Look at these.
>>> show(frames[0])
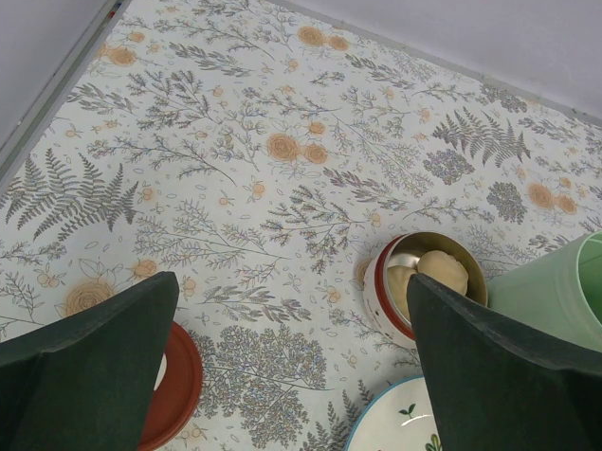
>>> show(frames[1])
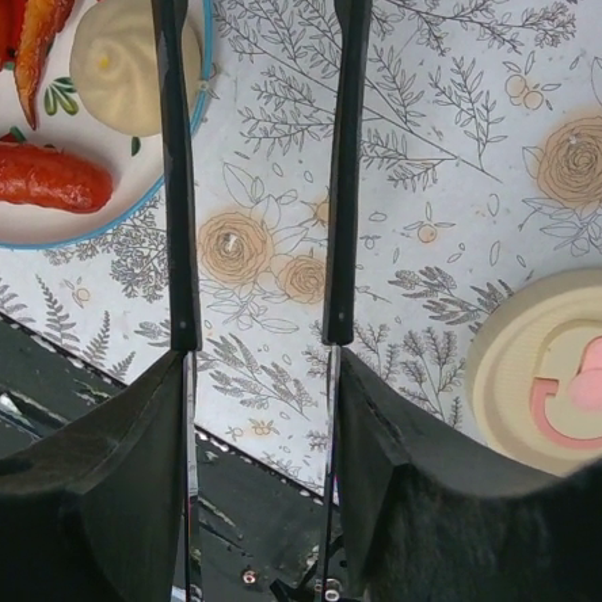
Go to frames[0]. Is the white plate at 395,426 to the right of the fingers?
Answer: Yes
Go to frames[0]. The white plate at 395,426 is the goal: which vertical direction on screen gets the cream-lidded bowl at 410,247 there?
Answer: down
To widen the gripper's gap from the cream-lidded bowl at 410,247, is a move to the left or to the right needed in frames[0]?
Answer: left
